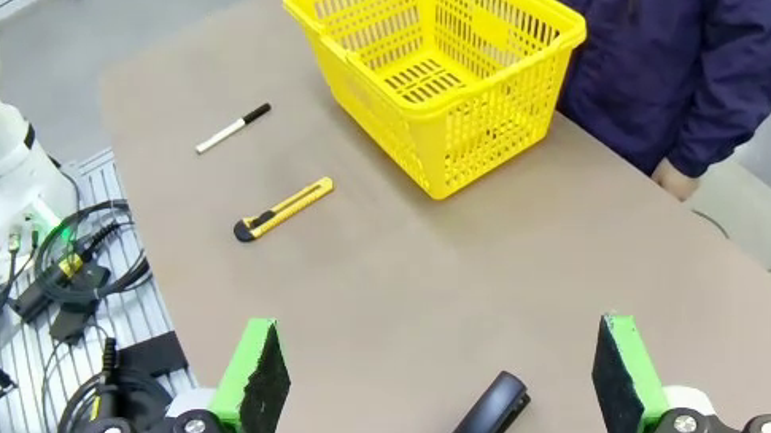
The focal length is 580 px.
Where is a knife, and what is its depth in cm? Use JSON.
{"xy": [285, 212], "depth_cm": 72.3}
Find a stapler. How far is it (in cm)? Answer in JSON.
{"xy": [479, 427], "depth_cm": 47.5}
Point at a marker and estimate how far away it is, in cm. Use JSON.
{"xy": [234, 128], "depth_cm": 85.8}
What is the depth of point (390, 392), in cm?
55.2
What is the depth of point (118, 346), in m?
0.76
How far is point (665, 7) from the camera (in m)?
0.66
